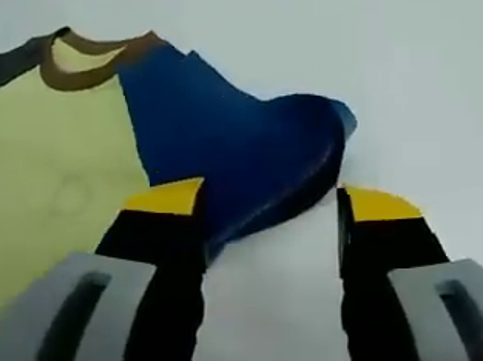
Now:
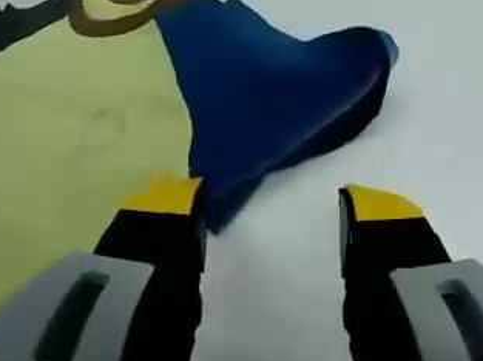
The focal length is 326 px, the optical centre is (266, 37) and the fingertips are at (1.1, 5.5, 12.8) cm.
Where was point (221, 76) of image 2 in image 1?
[181, 136]
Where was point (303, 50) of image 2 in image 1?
[261, 111]
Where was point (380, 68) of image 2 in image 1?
[334, 141]
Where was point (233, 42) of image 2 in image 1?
[193, 99]
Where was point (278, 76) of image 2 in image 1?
[237, 139]
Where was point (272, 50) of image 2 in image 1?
[230, 110]
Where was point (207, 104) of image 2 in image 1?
[167, 167]
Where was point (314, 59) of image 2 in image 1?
[271, 123]
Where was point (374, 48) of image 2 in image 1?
[328, 119]
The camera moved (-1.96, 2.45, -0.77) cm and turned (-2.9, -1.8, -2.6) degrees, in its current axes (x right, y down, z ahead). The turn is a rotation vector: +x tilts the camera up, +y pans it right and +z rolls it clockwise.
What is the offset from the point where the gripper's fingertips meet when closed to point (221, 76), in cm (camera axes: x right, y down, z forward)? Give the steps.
In image 1: (181, 136)
Lens distortion: too large to triangulate
Depth ≈ 17.6 cm
Right of the camera = (x - centre x) × depth / focal length = (221 - 266) × 17.6 / 326 = -2.4 cm
Down from the camera = (y - centre y) × depth / focal length = (76 - 37) × 17.6 / 326 = 2.1 cm
From the fingertips = (right, down, depth) - fingertips = (-2.4, 2.1, 17.6) - (1.1, 5.5, 12.8) = (-3.5, -3.4, 4.8) cm
Between the fingers? no
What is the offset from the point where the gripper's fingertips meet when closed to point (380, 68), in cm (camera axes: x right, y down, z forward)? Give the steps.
In image 1: (334, 141)
Lens distortion: small
Without the rotation = (334, 141) rotated by (2.9, 1.8, 2.6) degrees = (339, 127)
Disparity in y = 127 - 68 = 59 px
Pixels from centre = 127 - 37 = 90 px
Depth = (focal length × move down - pixels from centre × move ahead) / disparity = (326 × 2.45 - 90 × (-0.77)) / 59 = (798.7 - (-69.3)) / 59 = 868 / 59 = 14.7 cm
Right of the camera ≈ 5.4 cm
Down from the camera ≈ 1.5 cm
From the fingertips = (right, down, depth) - fingertips = (5.4, 1.5, 14.7) - (1.1, 5.5, 12.8) = (4.3, -4.0, 1.9) cm
Between the fingers? no
